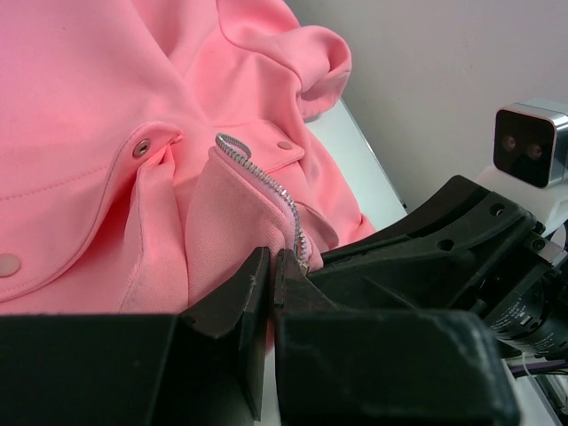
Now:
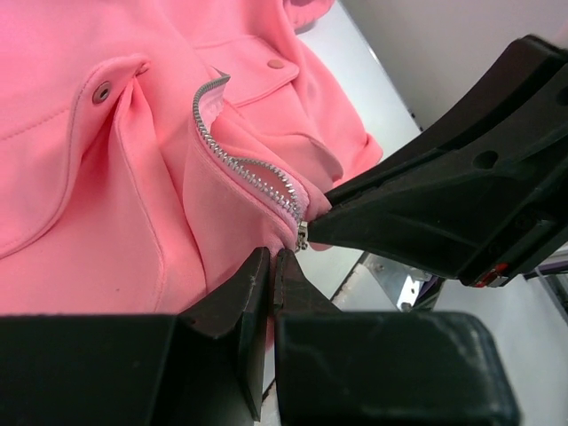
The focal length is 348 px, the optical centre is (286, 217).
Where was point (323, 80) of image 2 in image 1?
[324, 164]
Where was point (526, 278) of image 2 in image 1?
[515, 375]
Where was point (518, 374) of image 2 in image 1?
out of view
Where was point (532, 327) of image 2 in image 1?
out of view
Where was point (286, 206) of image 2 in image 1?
moved
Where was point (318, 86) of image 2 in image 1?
[319, 169]
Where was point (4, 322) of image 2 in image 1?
on the gripper
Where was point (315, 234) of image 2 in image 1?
moved
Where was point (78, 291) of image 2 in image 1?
hidden
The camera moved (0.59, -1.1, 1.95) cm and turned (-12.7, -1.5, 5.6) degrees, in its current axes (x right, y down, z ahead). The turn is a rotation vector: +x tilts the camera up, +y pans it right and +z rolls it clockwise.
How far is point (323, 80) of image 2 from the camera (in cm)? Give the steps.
Same point in image 1: (324, 164)
Lens distortion: small
Without the rotation = (324, 164) rotated by (12.7, 1.5, -5.6) degrees = (326, 76)
Shift in y = 76 - 80 = -4 px, too small to triangulate
Estimated depth ≈ 43.2 cm
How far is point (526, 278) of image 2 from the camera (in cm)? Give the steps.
Same point in image 1: (515, 375)
Lens distortion: small
Without the rotation = (515, 375) rotated by (12.7, 1.5, -5.6) degrees = (523, 269)
Shift in y = 269 - 278 = -9 px, too small to triangulate
Estimated depth ≈ 66.9 cm
